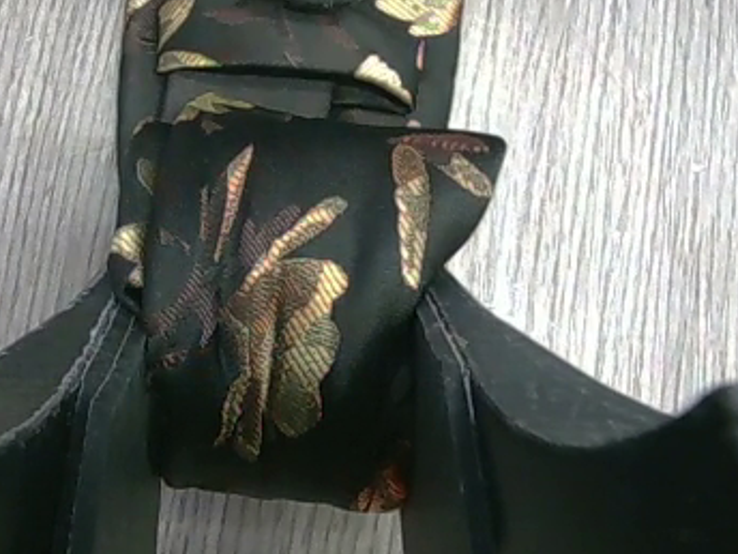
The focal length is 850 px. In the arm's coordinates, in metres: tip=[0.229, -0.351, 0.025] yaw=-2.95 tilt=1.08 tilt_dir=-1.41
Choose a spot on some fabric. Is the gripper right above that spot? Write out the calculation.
Fabric: pixel (301, 187)
Where the gripper would land: (281, 262)
Error right in the picture ≈ 0.002 m
Error up in the picture ≈ 0.009 m
Picture right, in the arm's axes = (cos(yaw), sin(yaw)) = (cos(-2.95), sin(-2.95)) = (-0.982, -0.190)
Picture up, in the arm's axes = (-sin(yaw), cos(yaw)) = (0.190, -0.982)
Move = error right × picture right + error up × picture up = 0.002 × (-0.982, -0.190) + 0.009 × (0.190, -0.982) = (0.000, -0.009) m
Target = tip + move = (0.229, -0.351) + (0.000, -0.009) = (0.229, -0.360) m
Distance to move = √(0.000² + (-0.009)²) = 0.009 m
Lined up (within 0.02 m)? 0.009 < 0.02, so yes
